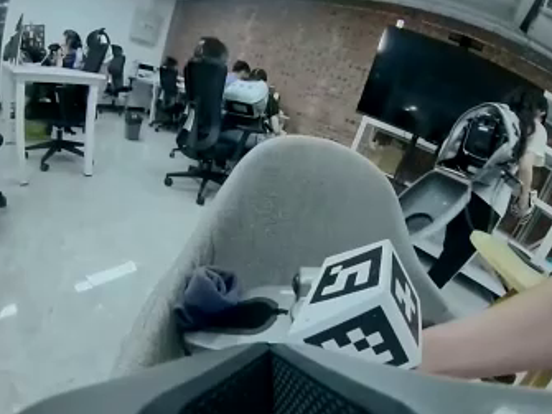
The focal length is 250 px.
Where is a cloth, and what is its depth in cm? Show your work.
Pixel: (215, 292)
Edge pixels: (195, 329), (222, 270)
Size in pixels = sqrt((222 - 195)**2 + (329 - 270)**2) = 65 px
Real size ~ 6.1 cm
Depth = focal length * real size / size in pixels = 250 * 6.1 / 65 = 23.5 cm
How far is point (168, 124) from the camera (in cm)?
371.8
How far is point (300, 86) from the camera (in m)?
2.996
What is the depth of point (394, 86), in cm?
149.5
